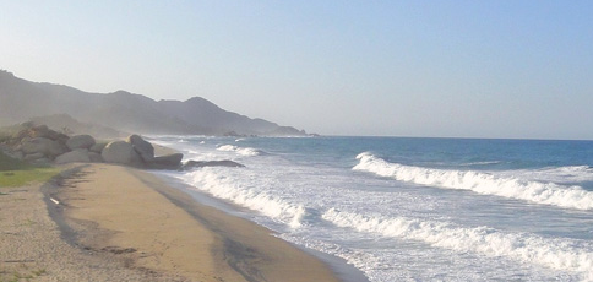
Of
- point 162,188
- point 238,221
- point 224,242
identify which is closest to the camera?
point 224,242

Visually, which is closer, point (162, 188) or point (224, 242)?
point (224, 242)

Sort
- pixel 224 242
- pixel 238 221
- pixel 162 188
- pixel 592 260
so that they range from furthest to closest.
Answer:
pixel 162 188 > pixel 238 221 > pixel 224 242 > pixel 592 260

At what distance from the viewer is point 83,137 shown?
48.5 m

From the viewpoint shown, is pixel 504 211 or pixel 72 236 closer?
pixel 72 236

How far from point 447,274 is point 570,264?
273 centimetres

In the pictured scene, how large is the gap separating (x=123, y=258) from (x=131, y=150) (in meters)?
33.3

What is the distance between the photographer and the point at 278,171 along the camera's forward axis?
44.3 m

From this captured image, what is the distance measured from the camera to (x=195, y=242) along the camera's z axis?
14684 millimetres

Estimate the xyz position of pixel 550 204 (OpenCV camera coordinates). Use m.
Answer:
(10.11, 2.49, 24.71)

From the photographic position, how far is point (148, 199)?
23028mm

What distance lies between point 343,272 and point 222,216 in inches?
334

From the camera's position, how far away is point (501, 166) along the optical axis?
49725mm

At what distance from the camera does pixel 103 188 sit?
1077 inches

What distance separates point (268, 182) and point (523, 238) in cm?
1982

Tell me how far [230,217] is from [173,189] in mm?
9780

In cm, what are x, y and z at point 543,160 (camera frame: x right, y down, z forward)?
(2440, 183, 6183)

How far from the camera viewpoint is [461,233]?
53.1 feet

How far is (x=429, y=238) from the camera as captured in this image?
16492 millimetres

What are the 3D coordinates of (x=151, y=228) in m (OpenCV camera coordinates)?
(-3.58, 2.23, 16.79)

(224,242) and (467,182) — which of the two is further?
(467,182)

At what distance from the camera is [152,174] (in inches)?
1561

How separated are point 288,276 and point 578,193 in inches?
664
